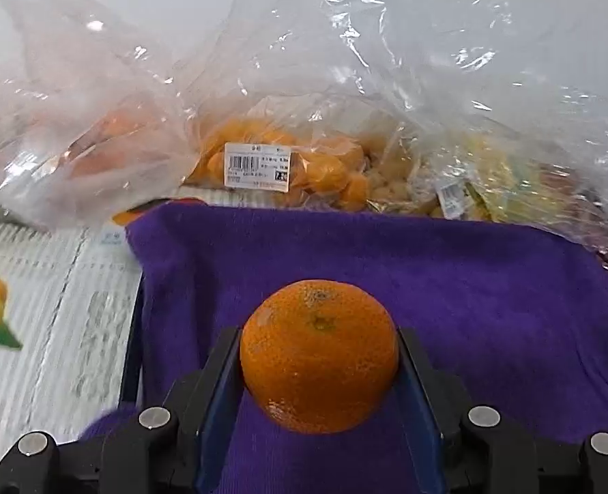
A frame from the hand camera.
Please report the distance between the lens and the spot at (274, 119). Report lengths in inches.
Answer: Maybe 11.8 inches.
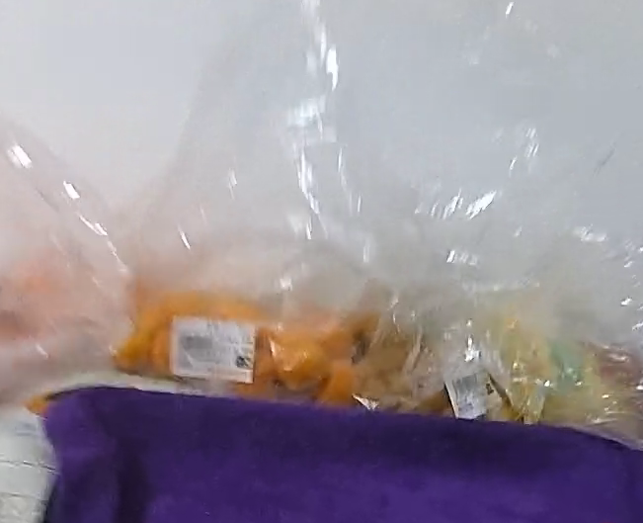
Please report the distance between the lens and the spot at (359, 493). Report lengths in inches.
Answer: Maybe 12.0 inches.
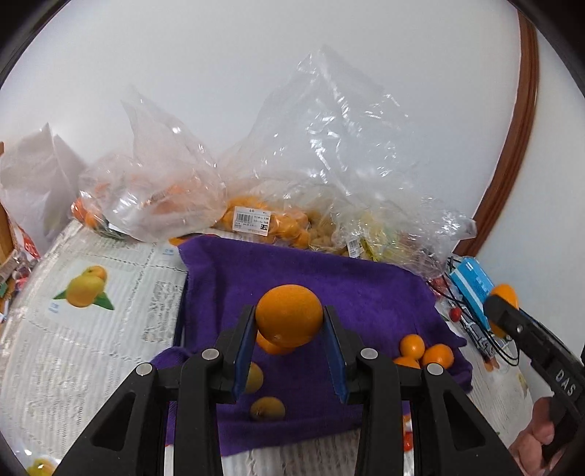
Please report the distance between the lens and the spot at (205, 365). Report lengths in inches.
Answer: Maybe 2.8 inches.
